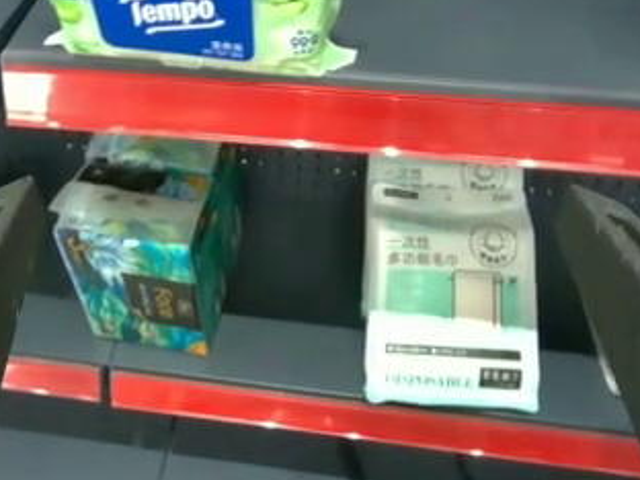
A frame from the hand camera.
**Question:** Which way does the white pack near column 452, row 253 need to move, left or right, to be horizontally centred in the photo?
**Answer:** left

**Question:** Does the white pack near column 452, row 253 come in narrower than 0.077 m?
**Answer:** nope

